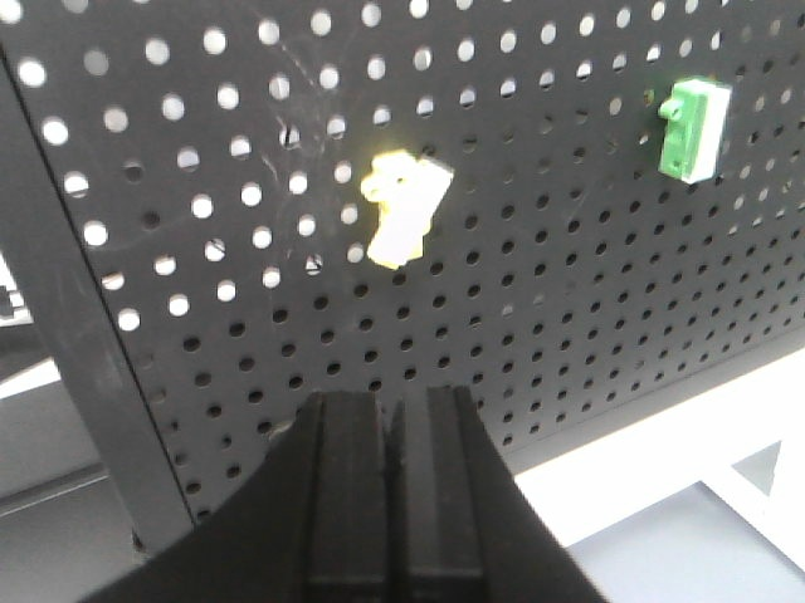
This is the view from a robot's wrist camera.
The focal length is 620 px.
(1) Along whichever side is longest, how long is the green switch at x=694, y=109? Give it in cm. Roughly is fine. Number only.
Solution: 4
